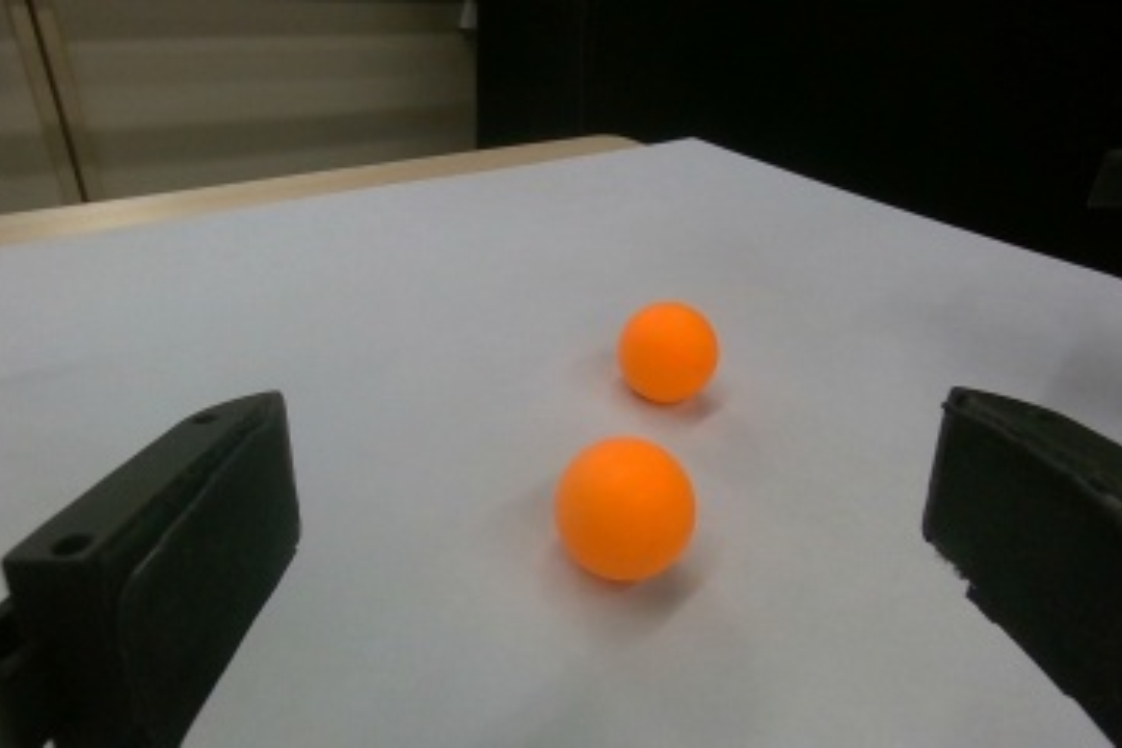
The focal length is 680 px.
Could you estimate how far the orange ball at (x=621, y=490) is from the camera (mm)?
The depth of the orange ball at (x=621, y=490) is 177 mm.

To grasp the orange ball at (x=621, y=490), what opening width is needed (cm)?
The real-world width of the orange ball at (x=621, y=490) is close to 3.7 cm.

